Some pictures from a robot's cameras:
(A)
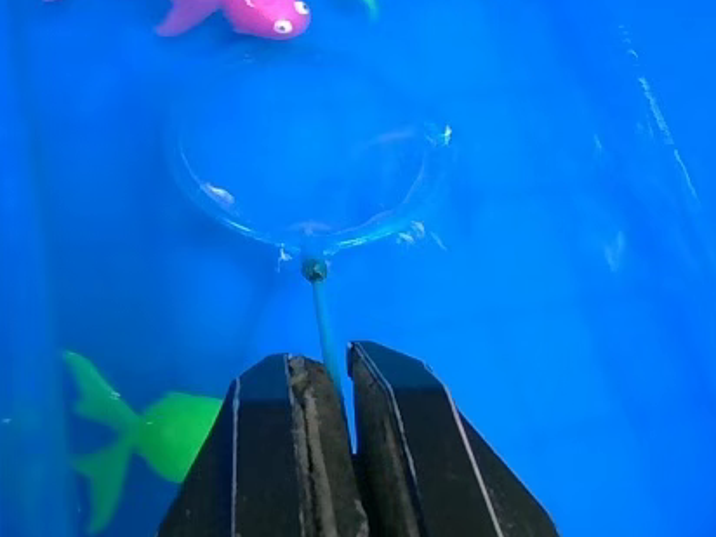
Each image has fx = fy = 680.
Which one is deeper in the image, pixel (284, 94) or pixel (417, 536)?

pixel (284, 94)

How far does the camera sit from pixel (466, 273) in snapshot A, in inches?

7.2 inches

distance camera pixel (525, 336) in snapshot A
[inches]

7.2 inches

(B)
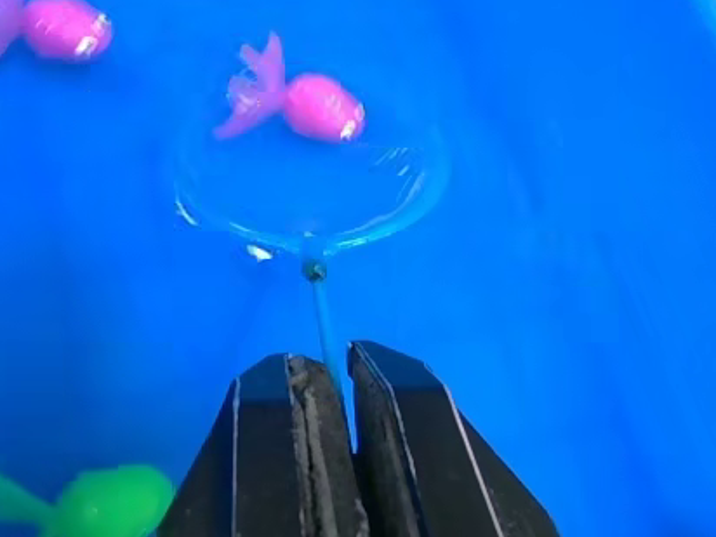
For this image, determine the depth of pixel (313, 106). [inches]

7.0 inches

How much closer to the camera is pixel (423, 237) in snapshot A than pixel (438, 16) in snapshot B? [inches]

1.2 inches

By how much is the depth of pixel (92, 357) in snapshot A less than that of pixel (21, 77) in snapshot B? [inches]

0.9 inches

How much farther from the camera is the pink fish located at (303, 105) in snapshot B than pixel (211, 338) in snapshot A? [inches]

1.0 inches

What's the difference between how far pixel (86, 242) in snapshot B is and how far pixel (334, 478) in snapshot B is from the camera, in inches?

3.5 inches

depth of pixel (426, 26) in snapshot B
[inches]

8.3 inches

